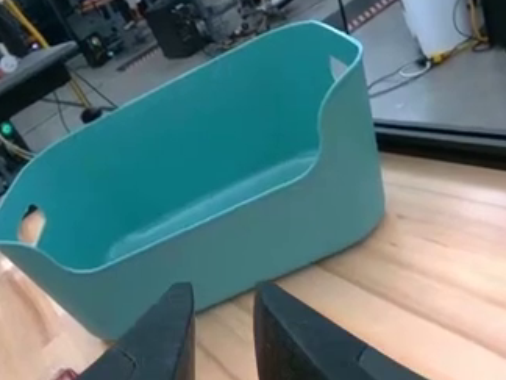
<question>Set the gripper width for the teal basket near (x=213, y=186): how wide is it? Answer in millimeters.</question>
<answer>241 mm.</answer>
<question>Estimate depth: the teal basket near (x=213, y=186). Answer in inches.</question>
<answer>19.5 in.</answer>
